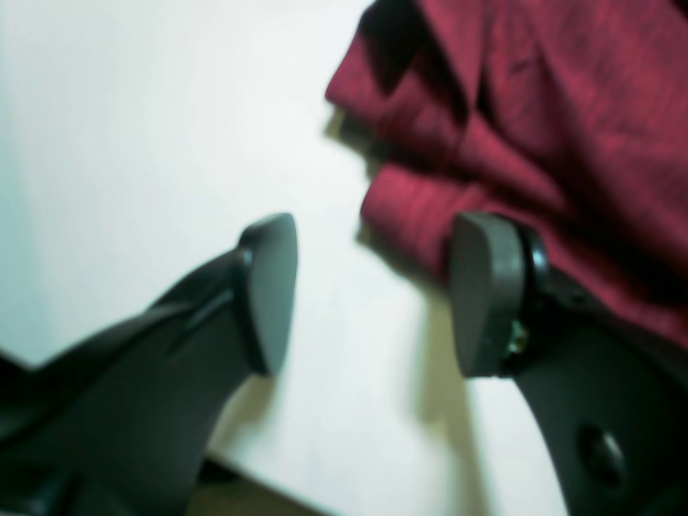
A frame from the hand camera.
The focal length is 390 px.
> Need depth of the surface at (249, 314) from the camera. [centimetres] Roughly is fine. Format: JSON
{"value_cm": 9}
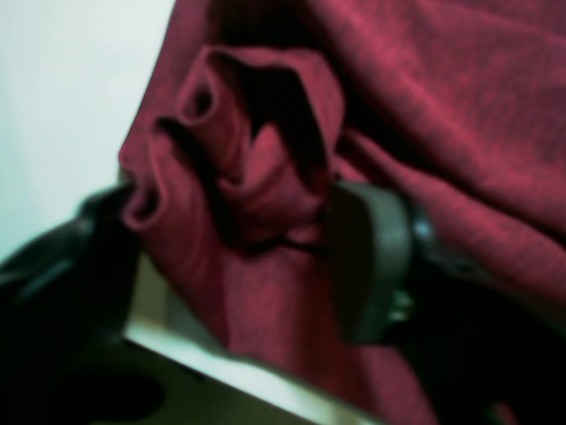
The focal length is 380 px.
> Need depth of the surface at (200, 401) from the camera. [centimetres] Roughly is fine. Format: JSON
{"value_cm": 85}
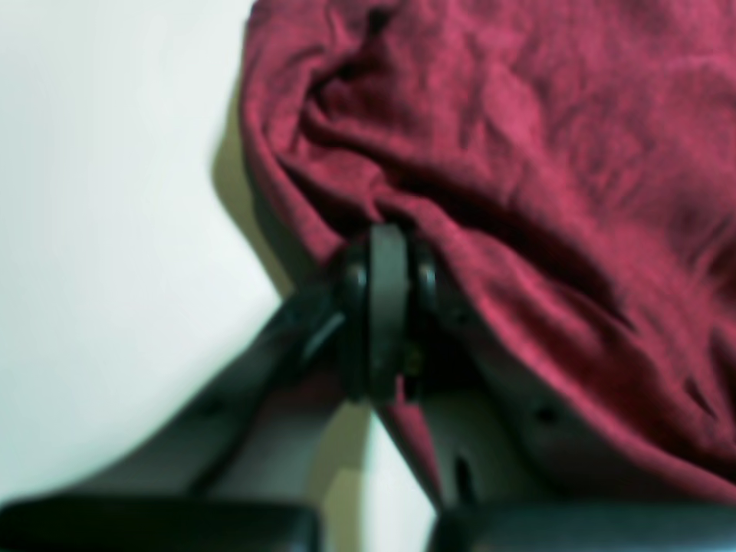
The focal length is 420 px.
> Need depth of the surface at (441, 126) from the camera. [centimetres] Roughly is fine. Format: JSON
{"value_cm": 12}
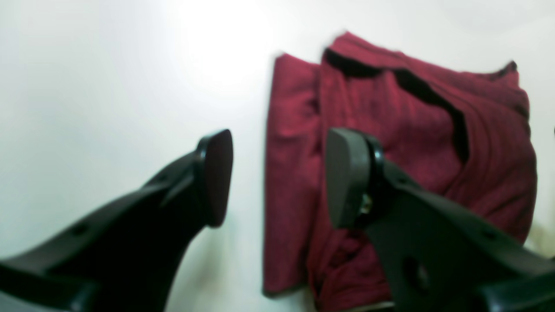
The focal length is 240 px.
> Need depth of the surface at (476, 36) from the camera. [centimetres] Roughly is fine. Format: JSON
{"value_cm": 23}
